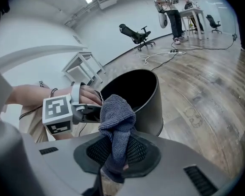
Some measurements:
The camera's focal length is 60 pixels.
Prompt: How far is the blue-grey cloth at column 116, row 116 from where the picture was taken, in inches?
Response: The camera is 3.4 inches from the blue-grey cloth at column 116, row 116.

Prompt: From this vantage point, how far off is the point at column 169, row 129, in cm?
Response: 24.3 centimeters or so.

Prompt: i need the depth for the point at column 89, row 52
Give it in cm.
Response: Roughly 137.0 centimeters from the viewpoint.

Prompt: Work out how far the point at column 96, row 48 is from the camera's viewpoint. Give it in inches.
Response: 105.2 inches from the camera.

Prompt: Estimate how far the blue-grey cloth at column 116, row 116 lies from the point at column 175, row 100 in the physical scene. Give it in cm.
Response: roughly 39.4 centimeters

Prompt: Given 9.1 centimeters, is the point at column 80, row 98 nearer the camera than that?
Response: no

